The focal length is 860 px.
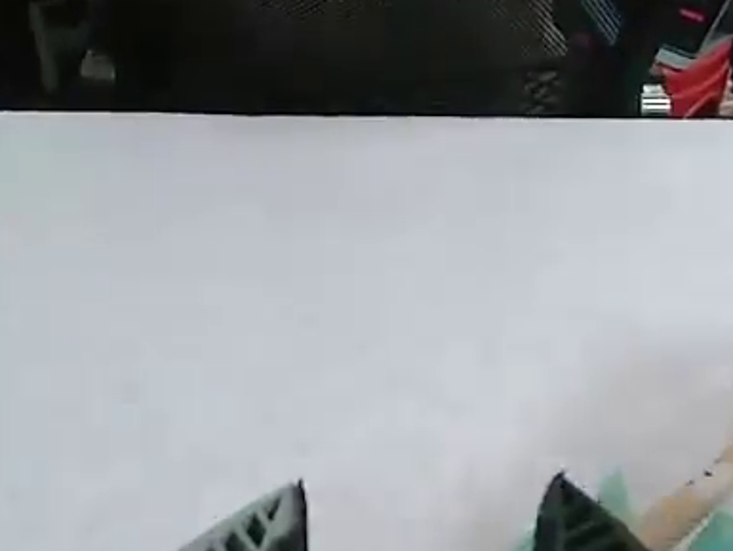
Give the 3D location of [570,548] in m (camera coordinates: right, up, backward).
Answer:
(0.026, -0.035, -0.108)

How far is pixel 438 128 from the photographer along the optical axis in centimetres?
43.1

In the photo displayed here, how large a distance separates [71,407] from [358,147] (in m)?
0.190

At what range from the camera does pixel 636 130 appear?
0.431 meters

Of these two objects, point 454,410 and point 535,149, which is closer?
point 454,410

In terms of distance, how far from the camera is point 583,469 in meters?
0.280

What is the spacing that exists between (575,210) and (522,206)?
2.3 cm

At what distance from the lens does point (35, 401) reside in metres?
0.298

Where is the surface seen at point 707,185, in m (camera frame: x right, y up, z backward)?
(0.154, 0.040, -0.398)

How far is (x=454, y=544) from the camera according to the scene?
25.8cm

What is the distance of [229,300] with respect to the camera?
33.7cm

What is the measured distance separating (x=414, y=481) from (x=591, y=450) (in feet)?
0.201

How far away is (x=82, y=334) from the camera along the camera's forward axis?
0.323 meters

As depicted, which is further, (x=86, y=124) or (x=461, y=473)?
(x=86, y=124)

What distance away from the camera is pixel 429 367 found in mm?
311

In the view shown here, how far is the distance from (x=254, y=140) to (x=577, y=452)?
22.6 cm

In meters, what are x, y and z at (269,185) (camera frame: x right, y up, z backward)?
(-0.044, 0.041, -0.396)

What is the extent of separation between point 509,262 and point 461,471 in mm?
108

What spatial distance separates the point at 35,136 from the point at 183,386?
190mm

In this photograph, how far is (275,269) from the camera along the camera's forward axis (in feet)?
1.152
